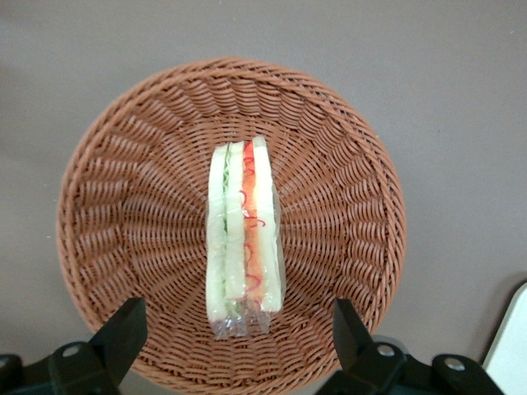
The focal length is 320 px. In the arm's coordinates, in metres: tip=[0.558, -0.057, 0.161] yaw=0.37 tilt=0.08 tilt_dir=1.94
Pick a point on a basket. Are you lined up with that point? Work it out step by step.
Basket: at (130, 222)
Going straight down, the gripper lands at: (246, 280)
Error right in the picture ≈ -0.118 m
Error up in the picture ≈ 0.022 m
Picture right, in the arm's axes = (cos(yaw), sin(yaw)) = (cos(0.37), sin(0.37)) = (0.932, 0.362)
Picture up, in the arm's axes = (-sin(yaw), cos(yaw)) = (-0.362, 0.932)
Move = error right · picture right + error up · picture up = -0.118 · (0.932, 0.362) + 0.022 · (-0.362, 0.932) = (-0.118, -0.022) m
Target = tip + move = (0.558, -0.057) + (-0.118, -0.022) = (0.440, -0.079) m
Length of the move = √((-0.118)² + (-0.022)²) = 0.120 m
Lined up (within 0.02 m)? 0.120 ≥ 0.02, so no
